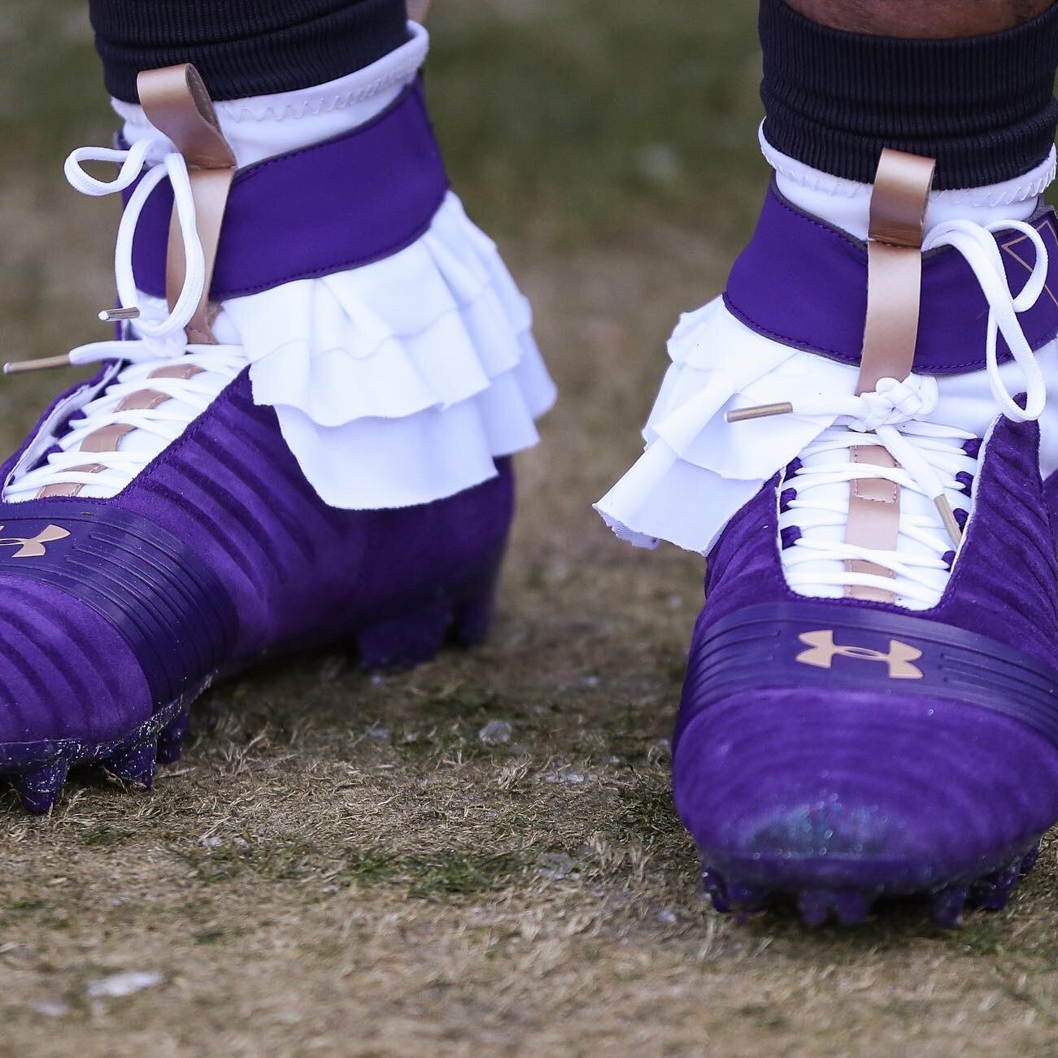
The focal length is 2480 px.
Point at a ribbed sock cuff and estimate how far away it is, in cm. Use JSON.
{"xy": [910, 95], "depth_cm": 70.2}
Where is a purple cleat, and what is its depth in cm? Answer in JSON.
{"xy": [873, 557], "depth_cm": 70.2}
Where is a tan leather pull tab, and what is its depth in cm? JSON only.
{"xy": [888, 341], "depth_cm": 72.5}
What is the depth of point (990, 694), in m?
0.67
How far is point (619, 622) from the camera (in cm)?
93.2
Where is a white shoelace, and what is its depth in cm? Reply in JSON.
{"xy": [907, 446], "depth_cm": 72.6}
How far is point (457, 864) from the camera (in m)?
0.70
